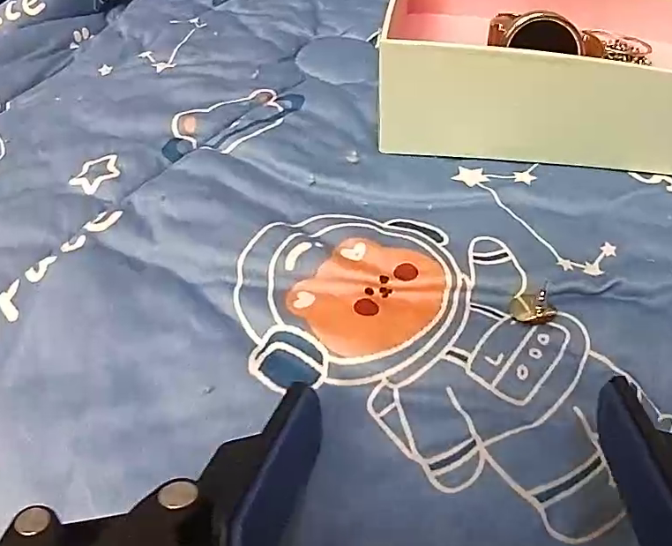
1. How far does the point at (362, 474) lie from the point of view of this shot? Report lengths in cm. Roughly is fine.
12 centimetres
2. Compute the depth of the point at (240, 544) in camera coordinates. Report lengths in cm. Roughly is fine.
7 centimetres
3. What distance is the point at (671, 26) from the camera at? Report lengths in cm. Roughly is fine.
27 centimetres
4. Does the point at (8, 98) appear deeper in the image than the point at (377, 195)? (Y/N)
Y
